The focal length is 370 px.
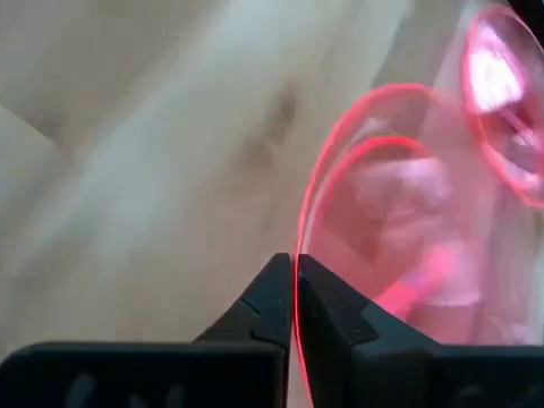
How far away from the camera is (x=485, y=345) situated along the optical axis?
226 mm

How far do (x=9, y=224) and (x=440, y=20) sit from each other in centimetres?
28.2

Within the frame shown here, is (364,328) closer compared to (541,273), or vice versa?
(364,328)

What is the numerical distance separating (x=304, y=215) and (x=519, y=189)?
8.42 inches

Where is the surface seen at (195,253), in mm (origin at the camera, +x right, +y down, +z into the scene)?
(-28, 18, 134)

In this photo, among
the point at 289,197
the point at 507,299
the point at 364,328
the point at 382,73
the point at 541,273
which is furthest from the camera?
the point at 541,273

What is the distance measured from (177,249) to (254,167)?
48 millimetres

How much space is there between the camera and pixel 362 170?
0.190 metres

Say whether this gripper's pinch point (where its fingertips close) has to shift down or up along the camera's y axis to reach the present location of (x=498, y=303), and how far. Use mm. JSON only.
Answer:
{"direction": "down", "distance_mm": 46}

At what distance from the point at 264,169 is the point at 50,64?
0.086 meters

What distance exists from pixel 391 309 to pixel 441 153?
109mm

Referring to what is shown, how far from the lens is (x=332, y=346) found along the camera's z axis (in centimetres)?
6.8

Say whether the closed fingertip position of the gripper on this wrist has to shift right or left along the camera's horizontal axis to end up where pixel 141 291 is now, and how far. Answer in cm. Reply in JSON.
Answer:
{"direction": "left", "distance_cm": 5.1}

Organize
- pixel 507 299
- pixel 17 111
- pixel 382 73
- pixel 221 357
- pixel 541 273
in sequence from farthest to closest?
pixel 541 273
pixel 507 299
pixel 382 73
pixel 17 111
pixel 221 357

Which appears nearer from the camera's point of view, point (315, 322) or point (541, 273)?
point (315, 322)

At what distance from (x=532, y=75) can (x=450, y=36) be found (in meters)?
0.121

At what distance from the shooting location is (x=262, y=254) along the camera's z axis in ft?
0.493

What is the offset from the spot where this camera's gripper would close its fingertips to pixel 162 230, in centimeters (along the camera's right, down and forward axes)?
(-4.6, -1.1, 1.9)

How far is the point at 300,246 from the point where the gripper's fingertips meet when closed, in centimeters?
5.2

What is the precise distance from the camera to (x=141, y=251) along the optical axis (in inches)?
4.88

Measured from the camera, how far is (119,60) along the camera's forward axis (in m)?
0.130

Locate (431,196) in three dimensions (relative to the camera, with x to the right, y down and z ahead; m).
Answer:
(0.094, -0.004, 0.218)

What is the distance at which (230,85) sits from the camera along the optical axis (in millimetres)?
155

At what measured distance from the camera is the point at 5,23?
112mm

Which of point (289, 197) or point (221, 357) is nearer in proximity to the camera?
point (221, 357)

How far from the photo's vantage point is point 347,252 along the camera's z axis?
175 mm

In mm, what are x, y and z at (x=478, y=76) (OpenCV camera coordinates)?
(154, -95, 276)
